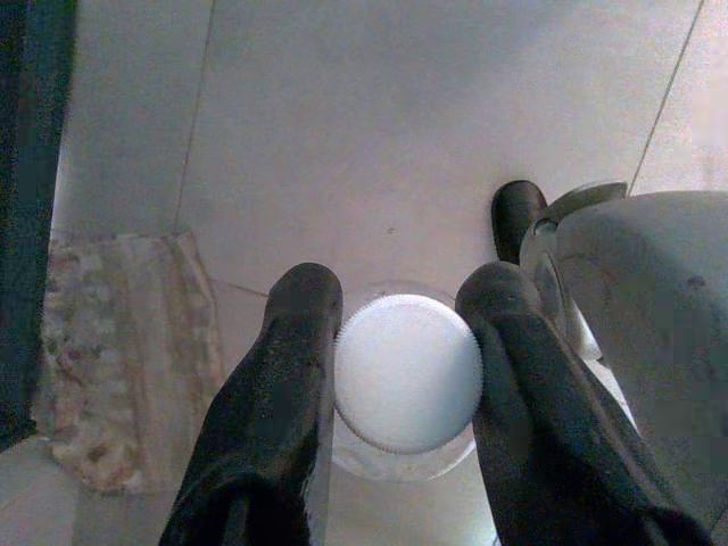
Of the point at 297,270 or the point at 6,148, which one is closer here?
the point at 297,270

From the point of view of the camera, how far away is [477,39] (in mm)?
560

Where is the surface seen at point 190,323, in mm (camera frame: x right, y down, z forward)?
(-260, 76, 678)

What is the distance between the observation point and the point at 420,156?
1.957ft

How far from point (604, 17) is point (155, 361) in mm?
754

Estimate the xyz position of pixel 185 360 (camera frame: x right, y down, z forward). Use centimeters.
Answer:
(-27.0, 13.1, 68.7)

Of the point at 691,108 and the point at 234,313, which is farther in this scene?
the point at 234,313

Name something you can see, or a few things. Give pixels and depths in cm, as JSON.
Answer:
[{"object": "patterned cloth", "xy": [115, 354], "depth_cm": 70.4}, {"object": "white ribbed cap", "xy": [404, 369], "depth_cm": 8.0}]

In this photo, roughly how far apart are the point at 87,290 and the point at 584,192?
692mm

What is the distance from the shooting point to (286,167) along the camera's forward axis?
62.5 cm

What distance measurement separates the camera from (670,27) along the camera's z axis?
0.536 meters

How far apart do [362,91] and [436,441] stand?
57.3 cm

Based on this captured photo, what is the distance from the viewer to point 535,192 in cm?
57.4

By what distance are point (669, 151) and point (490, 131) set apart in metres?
0.215

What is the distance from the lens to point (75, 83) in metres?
0.638

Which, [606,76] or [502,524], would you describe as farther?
[606,76]

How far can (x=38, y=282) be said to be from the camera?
27.05 inches

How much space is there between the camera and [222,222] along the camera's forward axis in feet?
2.141
